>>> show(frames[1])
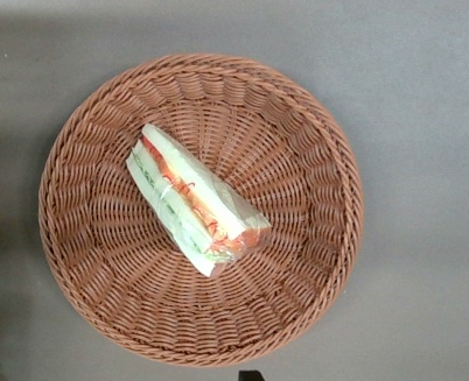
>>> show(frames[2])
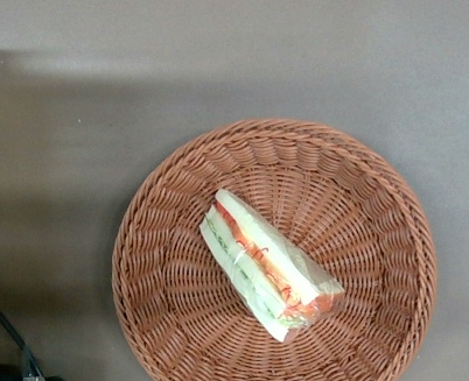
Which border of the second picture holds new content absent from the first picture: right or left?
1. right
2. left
2. left

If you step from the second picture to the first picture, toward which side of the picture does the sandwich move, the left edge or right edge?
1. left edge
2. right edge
1. left edge

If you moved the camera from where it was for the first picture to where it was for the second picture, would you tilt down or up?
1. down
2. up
2. up

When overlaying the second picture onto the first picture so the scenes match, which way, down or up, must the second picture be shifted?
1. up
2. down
1. up

